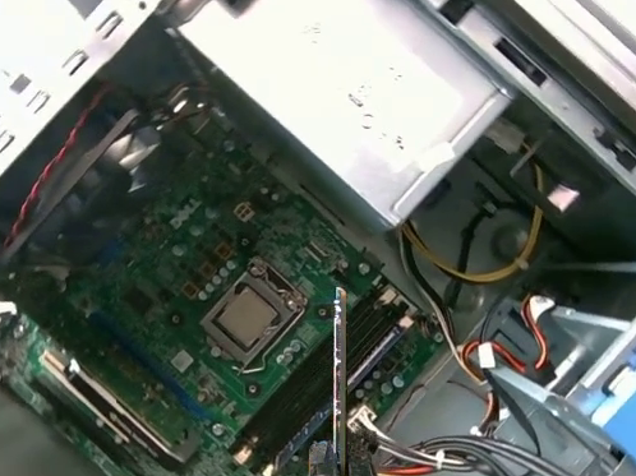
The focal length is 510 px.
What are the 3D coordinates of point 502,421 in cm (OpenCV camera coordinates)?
(12.3, 12.3, 33.2)

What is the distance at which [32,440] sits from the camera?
334 mm

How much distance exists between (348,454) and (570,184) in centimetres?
16.1

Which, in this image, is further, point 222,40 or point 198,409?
point 198,409

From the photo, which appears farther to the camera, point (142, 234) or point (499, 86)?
point (142, 234)

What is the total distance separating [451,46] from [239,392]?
0.263 m

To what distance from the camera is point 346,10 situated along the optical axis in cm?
22.9

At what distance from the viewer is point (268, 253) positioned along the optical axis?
1.198ft

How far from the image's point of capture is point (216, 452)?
357mm

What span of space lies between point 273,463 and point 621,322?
232 millimetres

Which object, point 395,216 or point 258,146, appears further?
point 258,146

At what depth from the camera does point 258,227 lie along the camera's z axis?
1.201 ft

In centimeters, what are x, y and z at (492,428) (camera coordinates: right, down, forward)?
(11.5, 12.5, 32.7)

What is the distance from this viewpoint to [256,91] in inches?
8.95

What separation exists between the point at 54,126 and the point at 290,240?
0.602 ft

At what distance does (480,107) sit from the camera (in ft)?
0.746

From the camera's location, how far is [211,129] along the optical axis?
367 millimetres

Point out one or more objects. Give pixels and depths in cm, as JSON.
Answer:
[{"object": "CPU socket", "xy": [248, 318], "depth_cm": 35.7}]
